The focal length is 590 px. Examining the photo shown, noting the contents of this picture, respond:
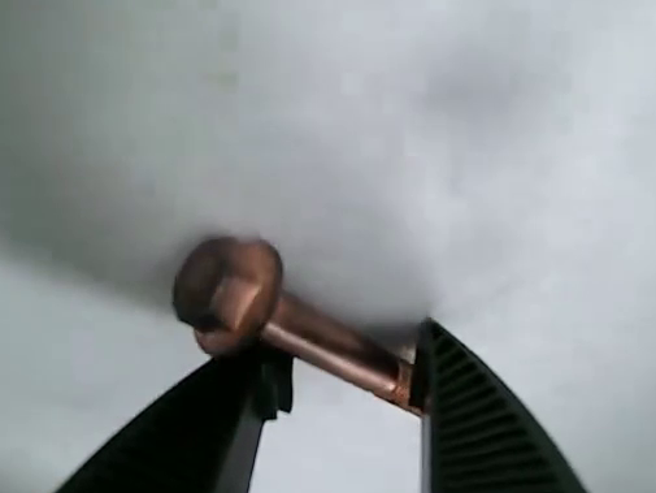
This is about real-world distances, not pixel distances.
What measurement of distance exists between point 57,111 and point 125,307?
0.048m

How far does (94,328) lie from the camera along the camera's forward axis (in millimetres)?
132

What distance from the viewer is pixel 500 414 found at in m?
0.097

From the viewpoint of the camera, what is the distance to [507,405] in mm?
99

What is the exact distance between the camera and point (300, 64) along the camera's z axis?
3.64 inches

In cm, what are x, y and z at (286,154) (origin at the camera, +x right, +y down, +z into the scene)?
(-0.7, -1.6, 10.4)

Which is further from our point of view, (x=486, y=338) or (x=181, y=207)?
(x=486, y=338)

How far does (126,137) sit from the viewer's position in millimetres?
99

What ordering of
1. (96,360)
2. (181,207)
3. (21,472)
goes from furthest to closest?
1. (21,472)
2. (96,360)
3. (181,207)

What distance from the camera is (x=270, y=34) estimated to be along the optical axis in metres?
0.089

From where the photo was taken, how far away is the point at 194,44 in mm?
89

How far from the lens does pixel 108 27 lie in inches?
3.40

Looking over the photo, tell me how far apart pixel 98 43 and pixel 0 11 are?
13 millimetres

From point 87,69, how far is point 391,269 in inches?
2.77

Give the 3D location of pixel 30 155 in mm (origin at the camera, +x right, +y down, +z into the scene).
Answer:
(-51, -16, 100)

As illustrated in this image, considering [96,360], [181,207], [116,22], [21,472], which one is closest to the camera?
[116,22]

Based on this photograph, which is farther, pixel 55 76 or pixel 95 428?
pixel 95 428

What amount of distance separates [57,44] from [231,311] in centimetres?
5.0

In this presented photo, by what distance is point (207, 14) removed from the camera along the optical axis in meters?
0.086

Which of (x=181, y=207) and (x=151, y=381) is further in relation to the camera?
(x=151, y=381)

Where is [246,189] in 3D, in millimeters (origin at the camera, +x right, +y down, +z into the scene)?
(-15, -11, 109)

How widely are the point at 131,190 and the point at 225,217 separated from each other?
0.018 m
